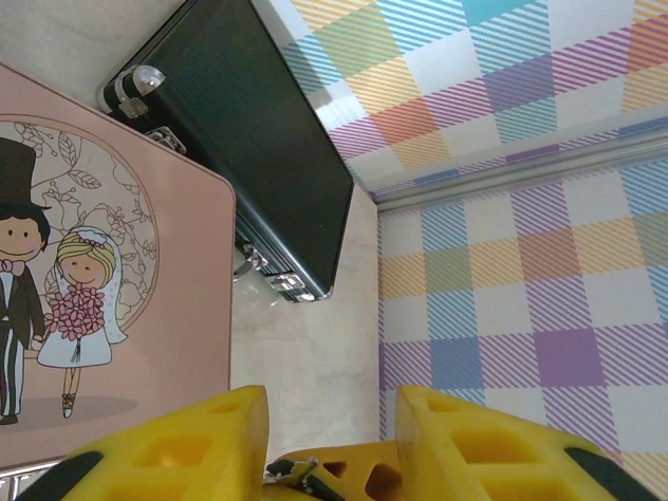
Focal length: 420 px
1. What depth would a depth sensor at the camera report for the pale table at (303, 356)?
Estimated at 52.4 cm.
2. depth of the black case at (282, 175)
It's roughly 42.5 cm from the lens.
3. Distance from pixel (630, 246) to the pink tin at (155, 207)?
Best guess: 72.1 cm.
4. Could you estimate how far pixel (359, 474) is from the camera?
The camera is 11.2 cm from pixel (359, 474).
